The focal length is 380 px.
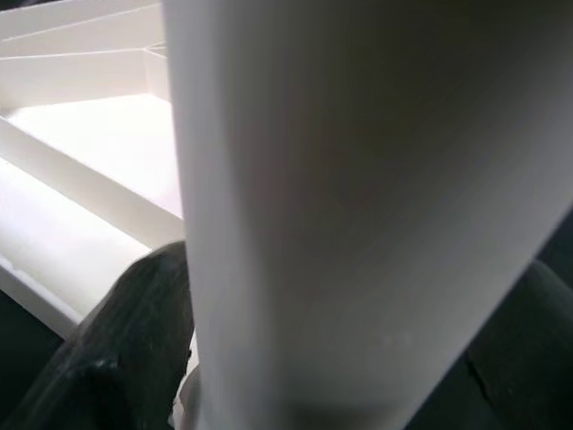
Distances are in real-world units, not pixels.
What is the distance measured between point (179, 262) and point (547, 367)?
64 mm

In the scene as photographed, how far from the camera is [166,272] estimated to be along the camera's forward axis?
0.069 metres

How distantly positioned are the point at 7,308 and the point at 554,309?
0.599 feet

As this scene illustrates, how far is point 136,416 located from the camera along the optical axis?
0.061 m

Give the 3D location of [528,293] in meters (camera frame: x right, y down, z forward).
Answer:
(0.041, 0.013, 0.065)

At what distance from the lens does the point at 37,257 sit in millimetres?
144

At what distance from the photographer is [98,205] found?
0.155 meters

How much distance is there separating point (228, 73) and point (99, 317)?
1.84 inches

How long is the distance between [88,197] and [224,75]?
0.114 metres

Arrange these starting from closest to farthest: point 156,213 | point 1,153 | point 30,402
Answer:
point 30,402
point 156,213
point 1,153

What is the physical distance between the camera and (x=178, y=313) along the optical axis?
71 millimetres

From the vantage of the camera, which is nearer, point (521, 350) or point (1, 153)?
point (521, 350)

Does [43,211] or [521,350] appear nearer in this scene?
[521,350]

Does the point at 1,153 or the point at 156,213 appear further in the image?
the point at 1,153

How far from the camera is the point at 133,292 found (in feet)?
0.211

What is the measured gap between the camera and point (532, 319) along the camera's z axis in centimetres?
6.3

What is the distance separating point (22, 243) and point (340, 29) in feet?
0.492

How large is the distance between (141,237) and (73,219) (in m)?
0.034

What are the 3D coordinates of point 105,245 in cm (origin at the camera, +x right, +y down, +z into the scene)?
(-7.1, 1.2, 15.1)

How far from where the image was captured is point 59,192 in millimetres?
168

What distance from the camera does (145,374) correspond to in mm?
62

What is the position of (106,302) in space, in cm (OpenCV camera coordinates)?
(-3.0, 1.5, 6.4)

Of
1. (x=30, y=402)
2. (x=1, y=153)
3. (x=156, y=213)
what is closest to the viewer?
(x=30, y=402)
